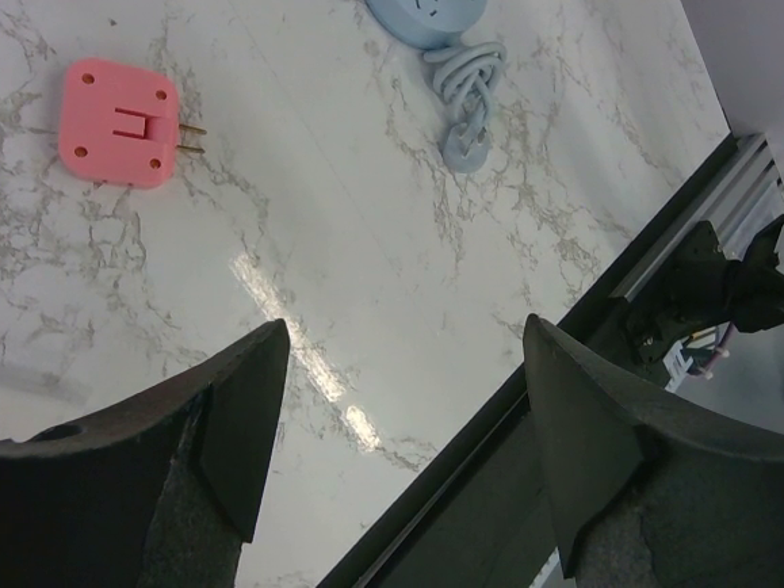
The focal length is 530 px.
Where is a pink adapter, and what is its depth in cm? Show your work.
Position in the image: (121, 126)
Edge pixels: (125, 185), (140, 69)
Span in pixels = √((140 − 125)² + (185 − 69)²) = 117 px
Actual span ≈ 6.6 cm
Depth = focal length × actual span ÷ span in pixels = 530 × 6.6 ÷ 117 = 29.9 cm
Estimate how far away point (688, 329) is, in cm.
55.8
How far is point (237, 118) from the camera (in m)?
0.337
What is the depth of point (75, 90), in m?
0.276
